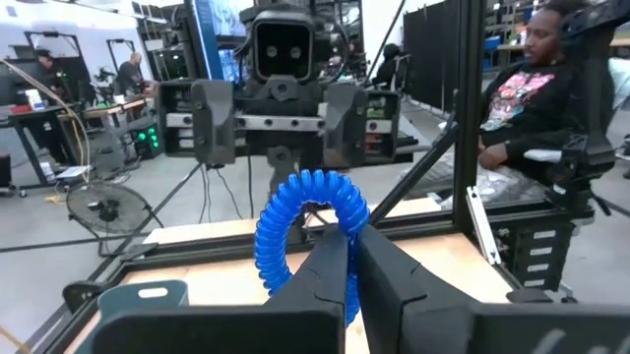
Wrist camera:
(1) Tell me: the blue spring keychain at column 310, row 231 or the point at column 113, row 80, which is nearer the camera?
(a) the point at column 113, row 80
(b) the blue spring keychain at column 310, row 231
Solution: b
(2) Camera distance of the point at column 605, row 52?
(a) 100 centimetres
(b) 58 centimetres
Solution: b
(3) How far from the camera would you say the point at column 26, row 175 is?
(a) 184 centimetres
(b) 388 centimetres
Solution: b
